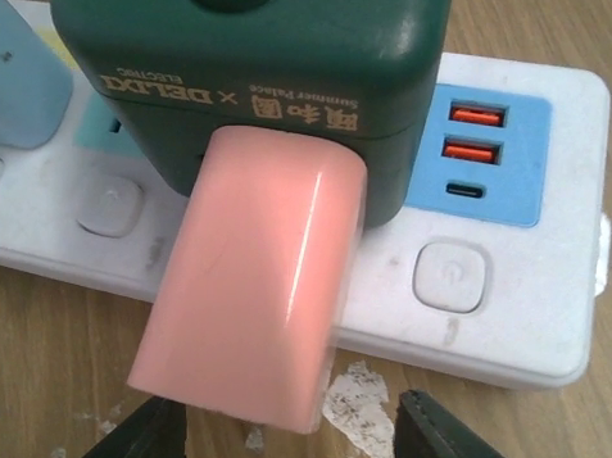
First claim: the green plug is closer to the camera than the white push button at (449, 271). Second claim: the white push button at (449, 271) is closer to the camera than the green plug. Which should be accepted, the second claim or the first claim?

the first claim

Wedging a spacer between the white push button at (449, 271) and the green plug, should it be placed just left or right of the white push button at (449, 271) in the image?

left

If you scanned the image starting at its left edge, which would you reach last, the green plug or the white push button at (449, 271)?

the white push button

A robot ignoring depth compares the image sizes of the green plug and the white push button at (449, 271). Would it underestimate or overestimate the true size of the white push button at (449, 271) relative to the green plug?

underestimate

